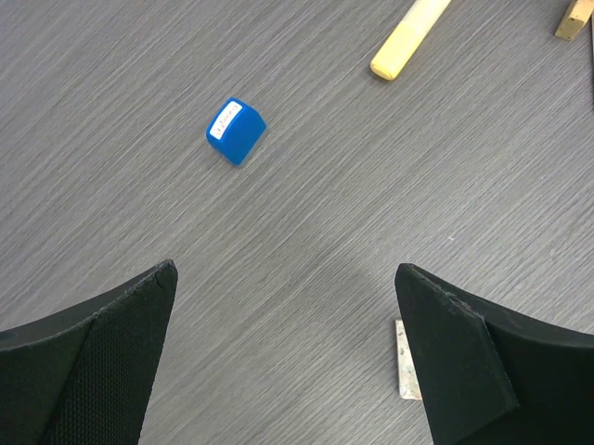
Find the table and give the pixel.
x=371, y=185
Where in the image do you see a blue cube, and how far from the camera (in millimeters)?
x=234, y=130, 266 millimeters
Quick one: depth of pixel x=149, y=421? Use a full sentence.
From the viewpoint of this photo, pixel x=149, y=421 is 291 millimeters away.
